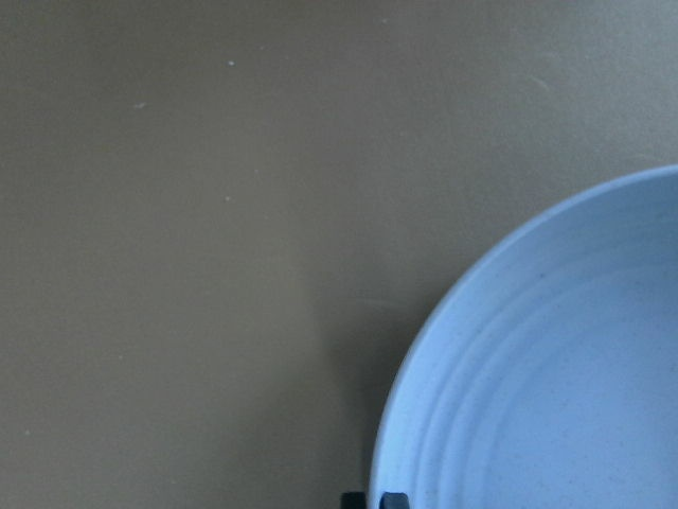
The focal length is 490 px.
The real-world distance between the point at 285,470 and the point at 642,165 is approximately 16 centimeters.
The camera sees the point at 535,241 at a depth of 16 centimeters.
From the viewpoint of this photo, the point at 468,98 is 17 centimeters away.
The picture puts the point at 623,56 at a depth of 17 centimeters.
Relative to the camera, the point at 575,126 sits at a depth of 17 centimeters.
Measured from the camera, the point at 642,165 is 17 centimeters away.
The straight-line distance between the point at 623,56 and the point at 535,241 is 7 centimeters.
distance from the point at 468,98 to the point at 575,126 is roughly 4 centimeters
